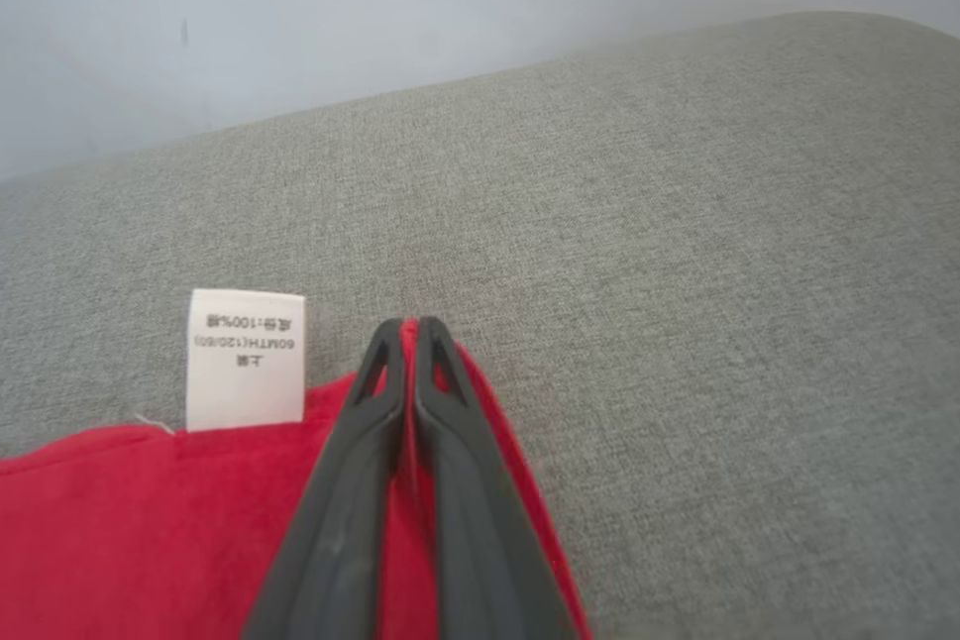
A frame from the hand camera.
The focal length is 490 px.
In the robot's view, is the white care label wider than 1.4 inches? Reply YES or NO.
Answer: NO
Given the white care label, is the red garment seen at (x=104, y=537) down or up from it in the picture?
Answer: Down
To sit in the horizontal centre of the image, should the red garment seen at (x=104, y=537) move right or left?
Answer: Right
